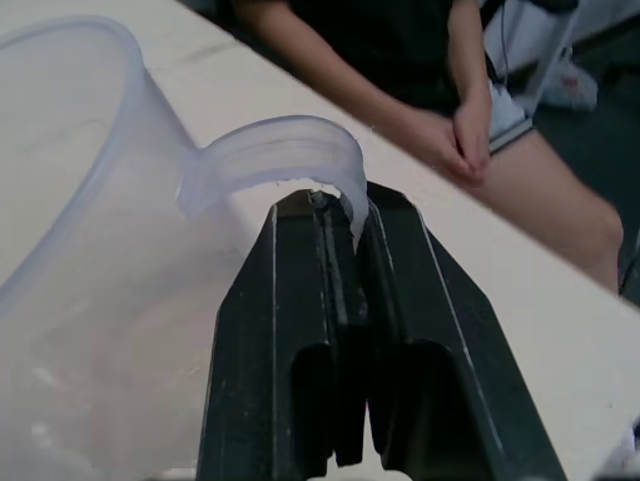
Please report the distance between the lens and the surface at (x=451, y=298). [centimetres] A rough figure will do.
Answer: Roughly 6 centimetres.
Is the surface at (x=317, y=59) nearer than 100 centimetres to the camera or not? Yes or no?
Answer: Yes
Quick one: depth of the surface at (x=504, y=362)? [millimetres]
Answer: That's 62 millimetres.
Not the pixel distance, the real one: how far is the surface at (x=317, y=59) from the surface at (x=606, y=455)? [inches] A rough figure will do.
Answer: Looks like 26 inches.
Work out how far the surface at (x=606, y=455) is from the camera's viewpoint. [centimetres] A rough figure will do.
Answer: Depth: 20 centimetres.
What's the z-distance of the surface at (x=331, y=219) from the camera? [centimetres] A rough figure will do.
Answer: Maybe 7 centimetres.
